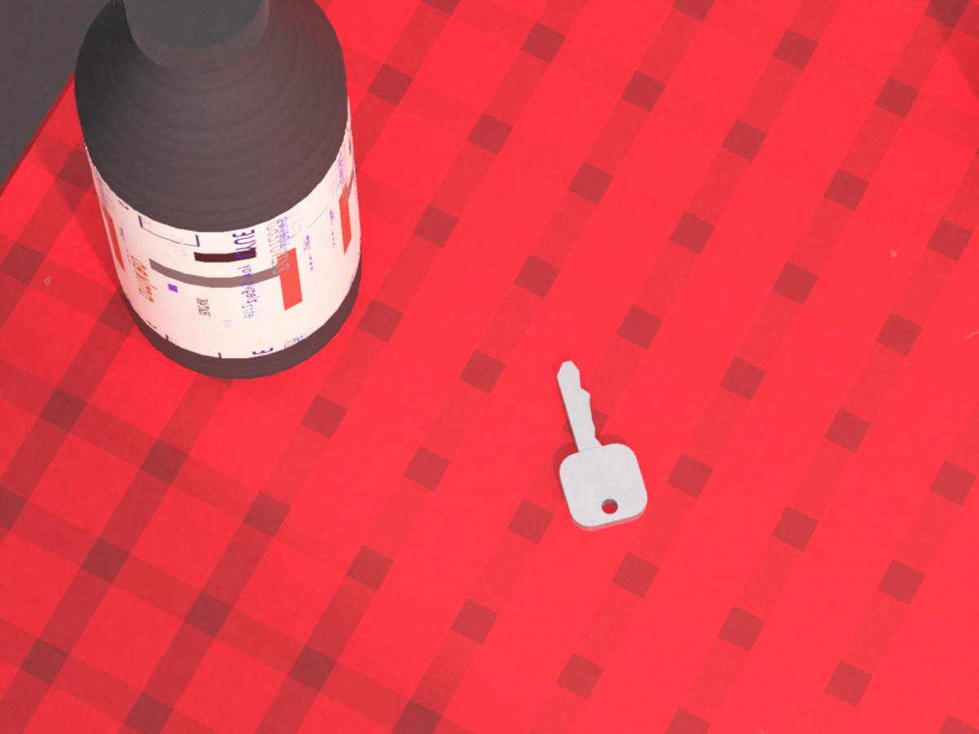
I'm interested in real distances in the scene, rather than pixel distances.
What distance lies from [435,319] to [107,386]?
0.082 meters

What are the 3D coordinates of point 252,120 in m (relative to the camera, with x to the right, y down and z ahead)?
(-0.051, -0.053, 0.816)

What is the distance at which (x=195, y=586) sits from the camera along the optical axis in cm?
91.2

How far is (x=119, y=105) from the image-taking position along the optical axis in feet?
2.691

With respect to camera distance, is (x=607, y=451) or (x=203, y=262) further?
(x=607, y=451)

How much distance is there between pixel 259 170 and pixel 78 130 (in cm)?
14.1

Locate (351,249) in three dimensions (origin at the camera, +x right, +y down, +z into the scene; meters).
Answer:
(-0.033, -0.028, 0.906)

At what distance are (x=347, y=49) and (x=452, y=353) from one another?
0.086 meters

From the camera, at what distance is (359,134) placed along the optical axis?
0.953 meters

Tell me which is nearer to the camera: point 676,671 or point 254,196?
point 254,196

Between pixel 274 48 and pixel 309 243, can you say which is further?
pixel 309 243

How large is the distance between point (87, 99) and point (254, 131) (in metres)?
0.040

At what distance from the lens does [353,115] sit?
0.955 m

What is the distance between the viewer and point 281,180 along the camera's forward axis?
0.829 meters

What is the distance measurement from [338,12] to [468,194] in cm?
6.0

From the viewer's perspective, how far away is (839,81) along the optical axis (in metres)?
0.958

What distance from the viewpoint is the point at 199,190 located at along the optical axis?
82.5 centimetres

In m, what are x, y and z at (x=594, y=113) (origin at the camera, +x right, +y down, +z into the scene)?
(0.026, -0.064, 0.955)

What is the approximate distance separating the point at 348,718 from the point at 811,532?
12.0cm

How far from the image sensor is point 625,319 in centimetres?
93.5

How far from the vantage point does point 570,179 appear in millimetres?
949

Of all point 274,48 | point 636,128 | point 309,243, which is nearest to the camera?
point 274,48

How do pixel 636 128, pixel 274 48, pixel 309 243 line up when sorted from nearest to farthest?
pixel 274 48
pixel 309 243
pixel 636 128
